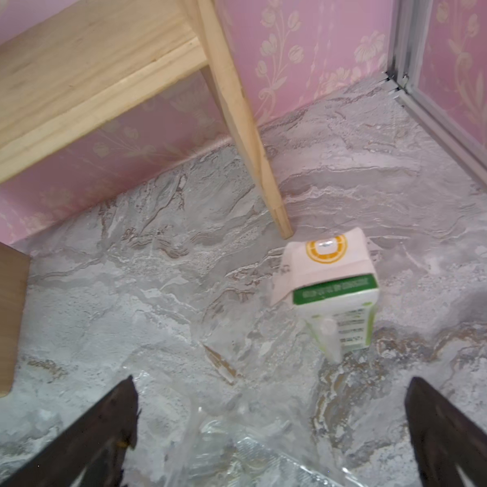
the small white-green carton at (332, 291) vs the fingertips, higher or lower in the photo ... higher
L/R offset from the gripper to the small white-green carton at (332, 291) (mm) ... 32 right
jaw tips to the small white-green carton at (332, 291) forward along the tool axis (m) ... 0.049
